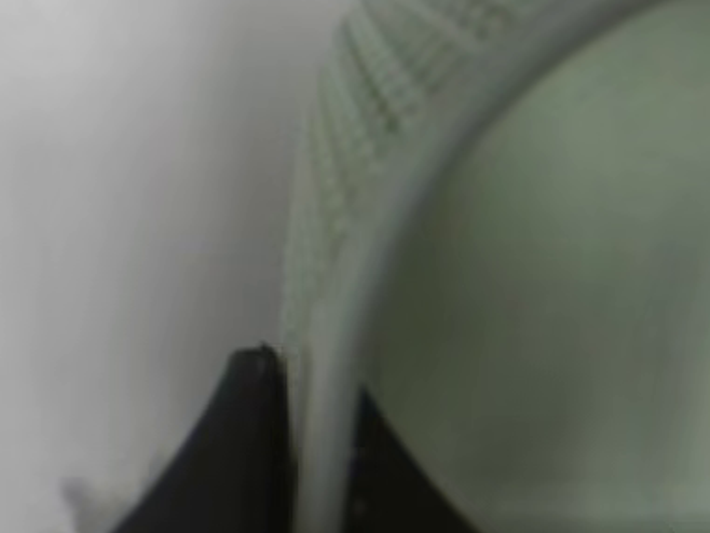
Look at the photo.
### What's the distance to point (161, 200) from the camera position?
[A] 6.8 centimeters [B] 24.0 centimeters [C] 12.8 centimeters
B

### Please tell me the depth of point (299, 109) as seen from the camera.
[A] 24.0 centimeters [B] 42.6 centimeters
A

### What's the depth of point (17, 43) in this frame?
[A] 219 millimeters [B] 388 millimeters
A

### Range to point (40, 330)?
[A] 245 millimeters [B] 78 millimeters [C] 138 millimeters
A

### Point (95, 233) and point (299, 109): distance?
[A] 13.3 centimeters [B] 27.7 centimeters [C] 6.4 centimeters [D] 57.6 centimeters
C

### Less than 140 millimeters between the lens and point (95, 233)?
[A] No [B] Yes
A

